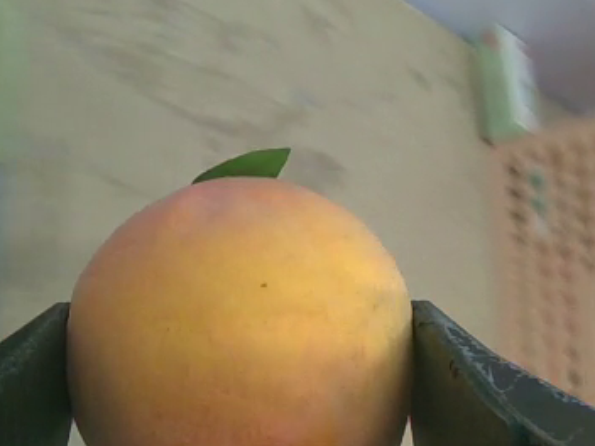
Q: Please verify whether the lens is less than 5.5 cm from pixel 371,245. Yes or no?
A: no
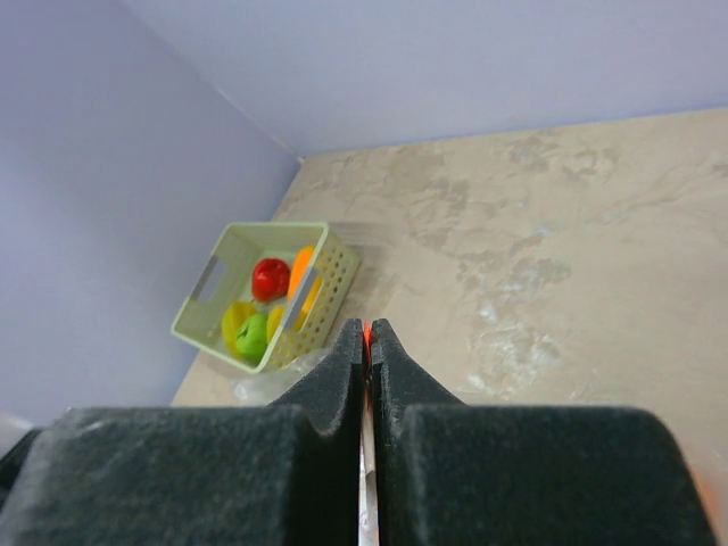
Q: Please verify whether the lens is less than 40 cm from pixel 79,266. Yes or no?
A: no
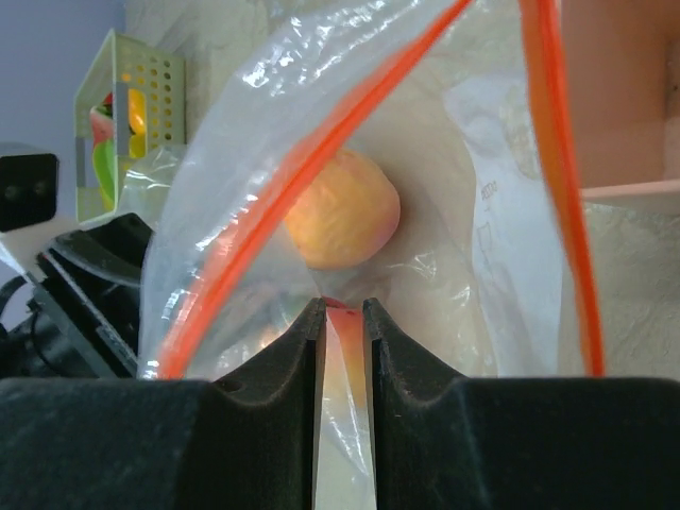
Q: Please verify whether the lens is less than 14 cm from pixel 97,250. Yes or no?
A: no
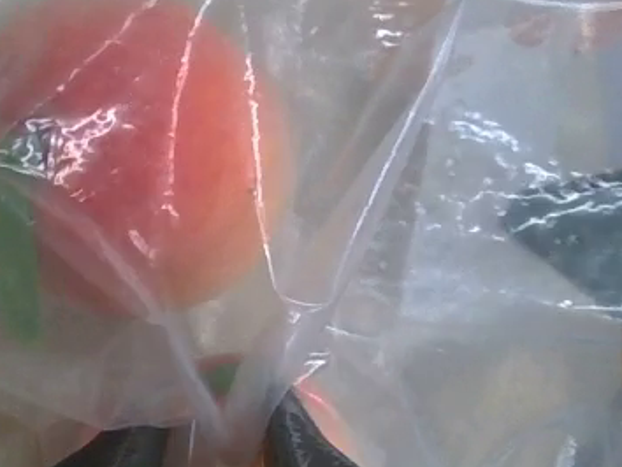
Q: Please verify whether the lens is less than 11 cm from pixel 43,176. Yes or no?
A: no
